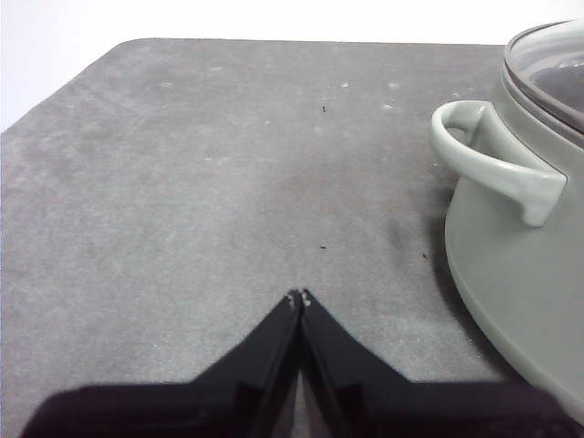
Comparing the surface at column 218, row 197 and the surface at column 247, row 56, the smaller distance from the camera belongs to the surface at column 218, row 197.
The surface at column 568, row 161 is at a depth of fifteen centimetres.
Seen from the camera, of the surface at column 88, row 424 and the surface at column 162, row 169 the further one is the surface at column 162, row 169.
The surface at column 479, row 22 is at a depth of seventy-one centimetres.
The distance of the surface at column 88, row 424 from the surface at column 568, row 161 is about seventeen centimetres.
From the lens, the surface at column 559, row 214 is about sixteen centimetres away.
